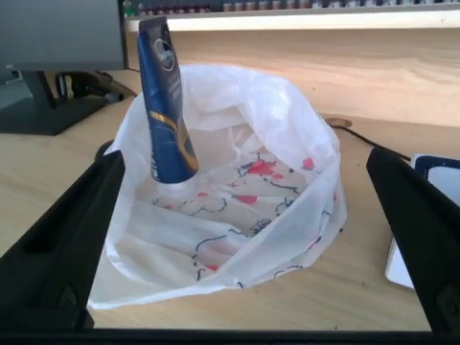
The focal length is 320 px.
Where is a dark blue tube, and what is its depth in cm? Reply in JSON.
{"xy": [167, 109], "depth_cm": 32.1}
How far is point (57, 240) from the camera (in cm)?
8.2
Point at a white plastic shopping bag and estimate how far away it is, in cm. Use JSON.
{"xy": [293, 207], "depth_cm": 29.9}
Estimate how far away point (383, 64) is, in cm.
50.3
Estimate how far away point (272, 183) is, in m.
0.400
